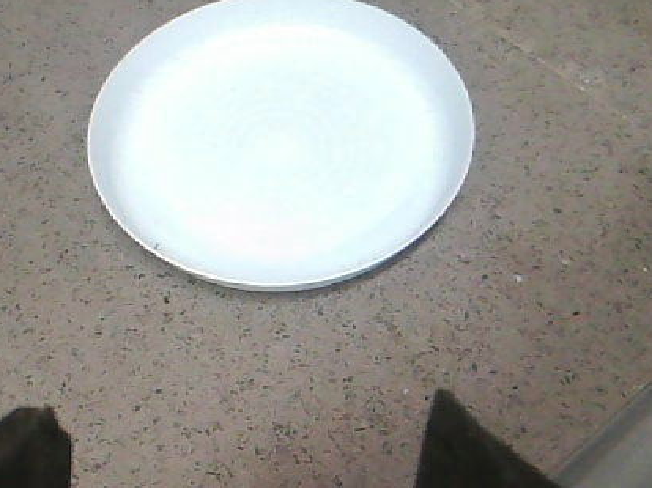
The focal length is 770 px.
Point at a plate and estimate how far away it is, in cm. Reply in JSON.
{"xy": [282, 136], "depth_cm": 38.6}
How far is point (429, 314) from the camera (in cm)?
33.3
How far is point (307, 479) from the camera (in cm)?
30.0
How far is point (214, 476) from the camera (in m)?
0.303
